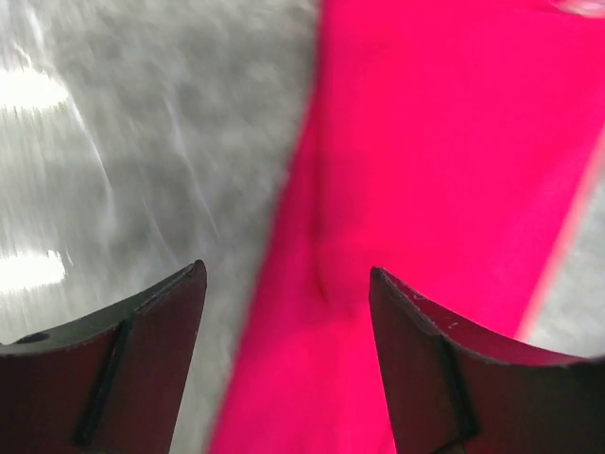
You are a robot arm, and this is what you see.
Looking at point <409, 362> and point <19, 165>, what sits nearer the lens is point <409, 362>.
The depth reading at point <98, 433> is 75 millimetres.
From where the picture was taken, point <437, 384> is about 74 millimetres away.
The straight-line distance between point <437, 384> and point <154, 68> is 140 millimetres.
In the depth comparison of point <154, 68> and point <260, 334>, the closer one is point <154, 68>.
